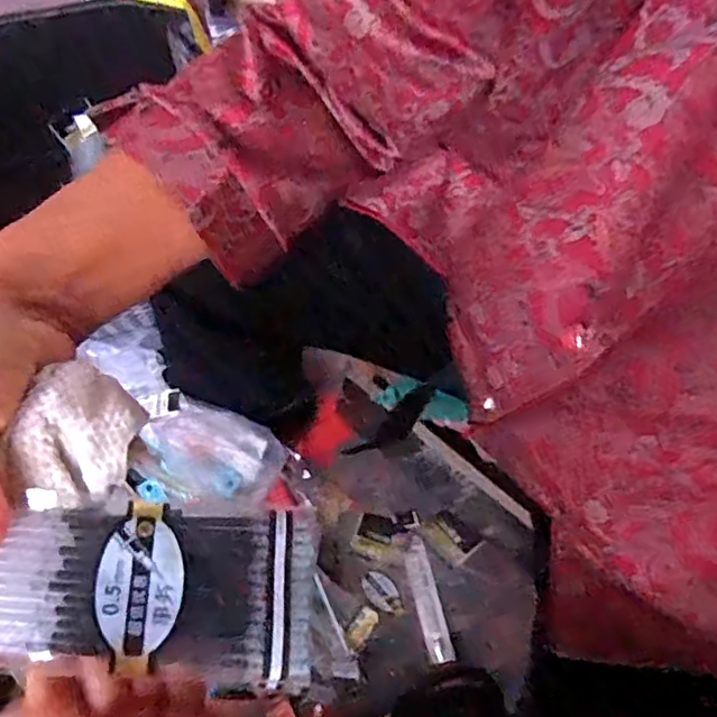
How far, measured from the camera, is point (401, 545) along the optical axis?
720 mm

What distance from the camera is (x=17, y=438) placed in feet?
0.72

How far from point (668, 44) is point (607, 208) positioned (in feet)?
0.16

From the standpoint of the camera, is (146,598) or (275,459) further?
(275,459)

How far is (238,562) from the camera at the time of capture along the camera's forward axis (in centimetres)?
23.1

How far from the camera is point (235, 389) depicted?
2.387 feet

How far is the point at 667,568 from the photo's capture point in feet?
0.83

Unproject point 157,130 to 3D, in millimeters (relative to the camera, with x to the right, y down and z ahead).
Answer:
(-89, -96, 283)

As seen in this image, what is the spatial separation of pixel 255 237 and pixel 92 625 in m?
0.19

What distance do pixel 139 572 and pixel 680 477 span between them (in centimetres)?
18.9

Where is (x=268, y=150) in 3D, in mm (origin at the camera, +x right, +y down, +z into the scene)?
(-44, -90, 299)

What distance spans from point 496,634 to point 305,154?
1.904 ft

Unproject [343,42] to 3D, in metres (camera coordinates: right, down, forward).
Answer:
(-0.010, -0.125, 0.281)

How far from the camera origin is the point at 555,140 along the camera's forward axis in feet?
0.74

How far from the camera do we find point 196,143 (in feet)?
0.93

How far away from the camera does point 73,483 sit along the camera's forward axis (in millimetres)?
222

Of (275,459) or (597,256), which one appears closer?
(597,256)

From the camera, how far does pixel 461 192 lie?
30.9 cm

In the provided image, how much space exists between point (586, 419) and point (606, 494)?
33 millimetres

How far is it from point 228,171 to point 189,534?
157mm

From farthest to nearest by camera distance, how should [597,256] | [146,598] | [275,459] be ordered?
[275,459], [597,256], [146,598]

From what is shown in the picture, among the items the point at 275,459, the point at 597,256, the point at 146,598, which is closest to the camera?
the point at 146,598
